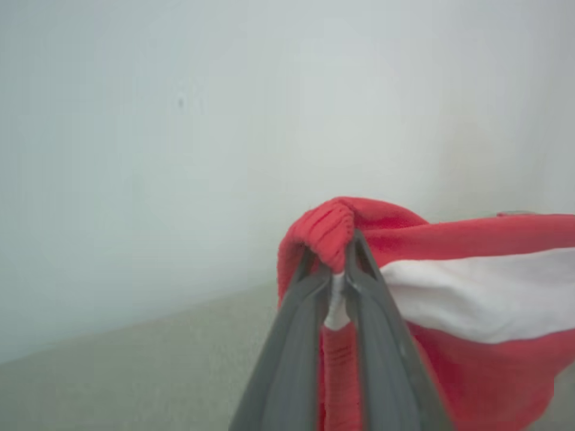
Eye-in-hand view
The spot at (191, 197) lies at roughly 50.7 centimetres from the camera.
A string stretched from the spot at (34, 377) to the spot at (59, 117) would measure 32.1 centimetres.
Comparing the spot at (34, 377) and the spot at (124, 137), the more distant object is the spot at (124, 137).
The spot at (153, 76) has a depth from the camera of 44.0 centimetres.
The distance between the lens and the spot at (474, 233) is 12.4 centimetres.
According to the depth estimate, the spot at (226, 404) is 25.3 centimetres from the camera.
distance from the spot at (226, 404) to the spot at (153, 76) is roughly 43.2 centimetres
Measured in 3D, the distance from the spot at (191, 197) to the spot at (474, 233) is 45.5 centimetres.
